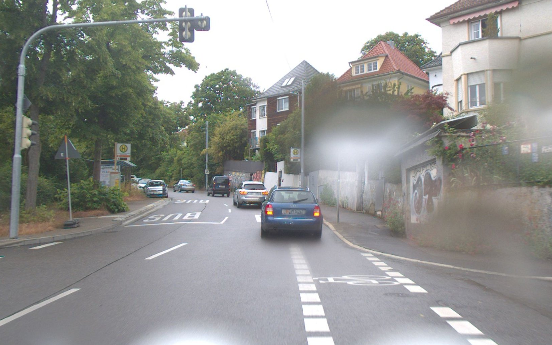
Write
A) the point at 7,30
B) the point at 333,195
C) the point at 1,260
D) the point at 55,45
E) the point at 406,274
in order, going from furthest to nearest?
the point at 333,195 > the point at 55,45 > the point at 7,30 > the point at 1,260 > the point at 406,274

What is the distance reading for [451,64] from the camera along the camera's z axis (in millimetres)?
29847

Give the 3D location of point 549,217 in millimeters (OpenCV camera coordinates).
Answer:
(5551, 868, 10776)

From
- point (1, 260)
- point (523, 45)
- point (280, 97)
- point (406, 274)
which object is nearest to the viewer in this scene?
point (406, 274)

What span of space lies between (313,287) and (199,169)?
6790 centimetres

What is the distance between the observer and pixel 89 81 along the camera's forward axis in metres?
19.2

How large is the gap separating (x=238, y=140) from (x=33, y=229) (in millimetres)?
50668

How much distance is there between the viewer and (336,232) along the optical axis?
17.4 m

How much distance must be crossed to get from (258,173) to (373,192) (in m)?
32.3

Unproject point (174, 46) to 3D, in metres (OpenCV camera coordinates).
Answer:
(-4.78, -5.67, 25.90)

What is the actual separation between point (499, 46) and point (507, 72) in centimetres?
133

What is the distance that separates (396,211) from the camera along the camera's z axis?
722 inches

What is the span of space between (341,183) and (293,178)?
45.7 ft

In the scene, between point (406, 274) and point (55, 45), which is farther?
point (55, 45)

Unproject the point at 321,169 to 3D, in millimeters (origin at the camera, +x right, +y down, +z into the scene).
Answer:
(3038, -171, 36268)

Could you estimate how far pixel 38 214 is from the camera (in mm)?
18479

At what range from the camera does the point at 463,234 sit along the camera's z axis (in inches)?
478

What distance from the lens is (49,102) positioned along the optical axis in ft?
61.1

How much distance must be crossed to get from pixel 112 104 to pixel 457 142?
16.2 m

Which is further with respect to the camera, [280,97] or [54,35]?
[280,97]

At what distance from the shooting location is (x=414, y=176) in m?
17.5

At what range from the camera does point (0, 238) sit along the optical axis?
53.7ft

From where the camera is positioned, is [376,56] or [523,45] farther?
[376,56]
